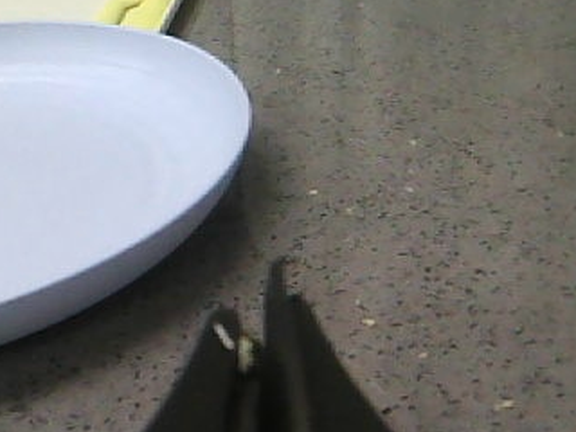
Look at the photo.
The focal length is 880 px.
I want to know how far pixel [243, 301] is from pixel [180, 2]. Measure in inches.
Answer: 10.4
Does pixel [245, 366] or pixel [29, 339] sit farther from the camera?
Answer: pixel [29, 339]
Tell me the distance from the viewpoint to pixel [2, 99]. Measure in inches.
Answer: 14.8
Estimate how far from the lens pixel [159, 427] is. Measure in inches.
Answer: 3.4
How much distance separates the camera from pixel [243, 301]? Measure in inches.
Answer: 10.4
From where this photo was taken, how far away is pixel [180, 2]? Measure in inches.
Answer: 19.0
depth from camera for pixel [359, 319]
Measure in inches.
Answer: 10.1
